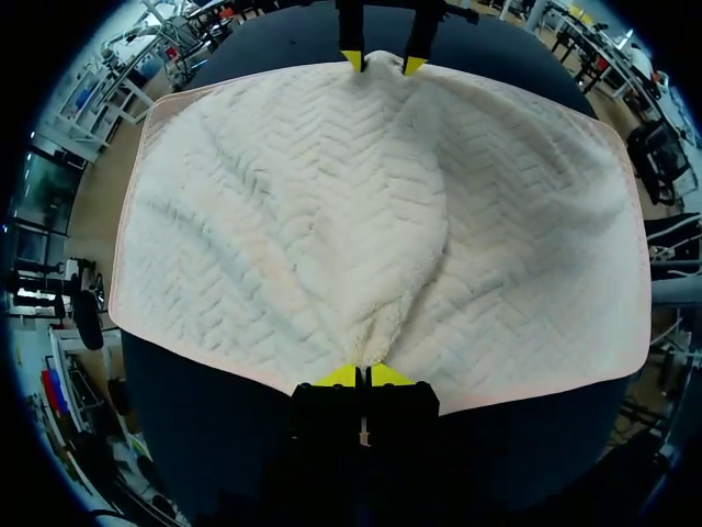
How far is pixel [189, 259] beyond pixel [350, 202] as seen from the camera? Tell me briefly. Pixel [189, 259] is more remote from the camera than pixel [350, 202] by 21 mm.
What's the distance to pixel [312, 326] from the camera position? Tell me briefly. Relative to the camera, pixel [312, 326] sits at a depth of 131 mm.
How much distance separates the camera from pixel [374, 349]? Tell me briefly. Along the camera's viewing axis, pixel [374, 349] is 118 mm out.
